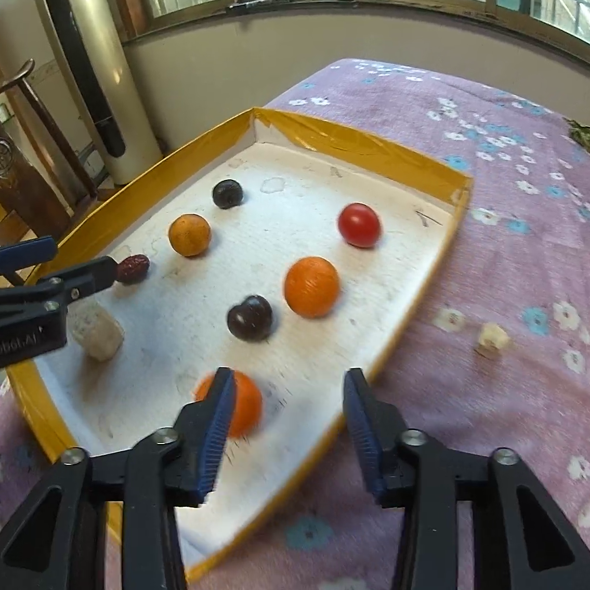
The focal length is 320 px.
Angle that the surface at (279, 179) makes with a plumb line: 88°
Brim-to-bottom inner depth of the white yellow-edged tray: 36 mm
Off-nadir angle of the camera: 34°
